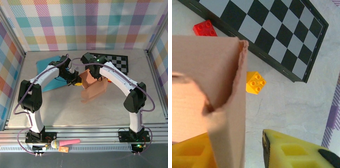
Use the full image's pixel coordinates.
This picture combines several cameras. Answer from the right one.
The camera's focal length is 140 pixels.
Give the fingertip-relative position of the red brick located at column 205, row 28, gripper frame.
65 mm to the left, 54 mm up and 196 mm forward

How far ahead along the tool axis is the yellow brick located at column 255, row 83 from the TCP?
about 160 mm

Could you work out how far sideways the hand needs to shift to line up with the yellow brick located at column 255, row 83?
25 mm to the right

